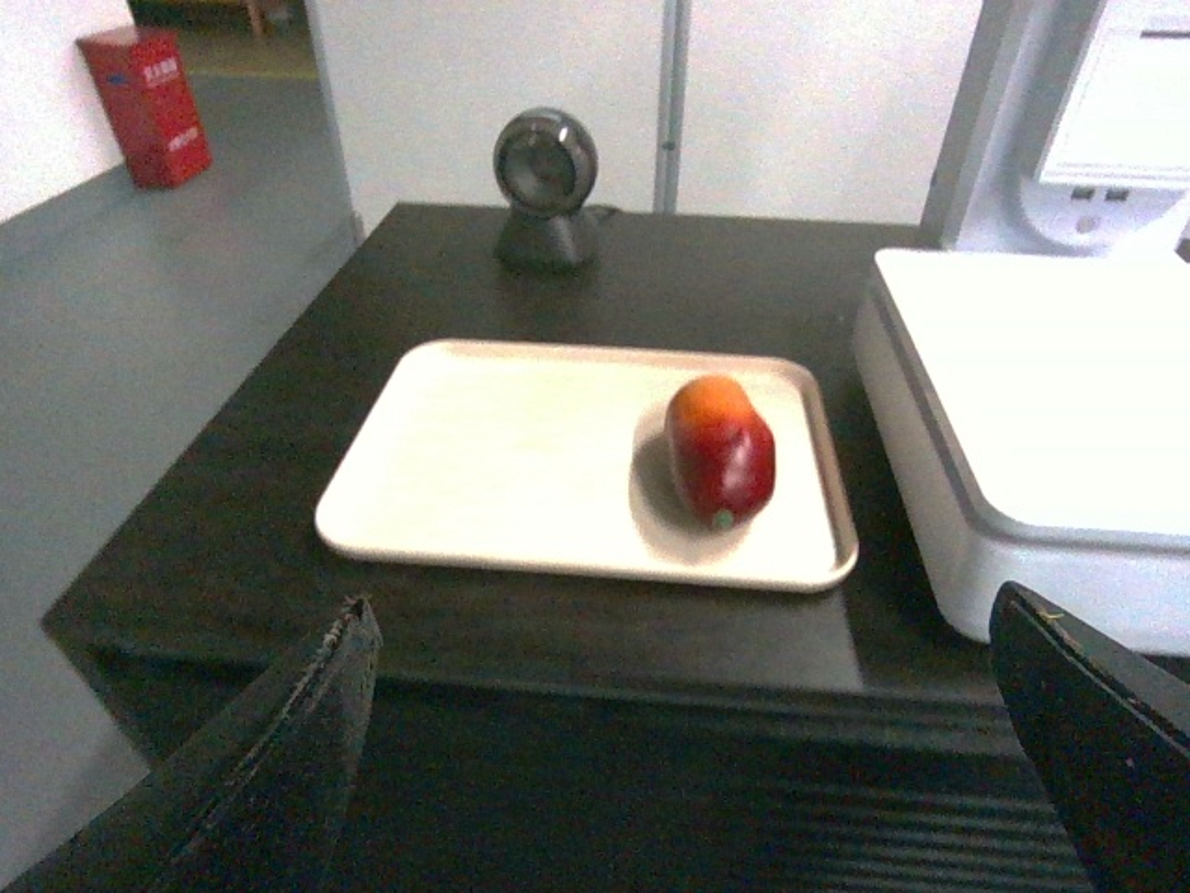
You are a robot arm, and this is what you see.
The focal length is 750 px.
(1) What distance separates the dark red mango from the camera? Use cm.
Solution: 40.2 centimetres
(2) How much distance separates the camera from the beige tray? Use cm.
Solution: 47.6 centimetres
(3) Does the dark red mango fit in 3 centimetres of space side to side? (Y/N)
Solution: N
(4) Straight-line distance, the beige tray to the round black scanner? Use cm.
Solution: 30.7 centimetres
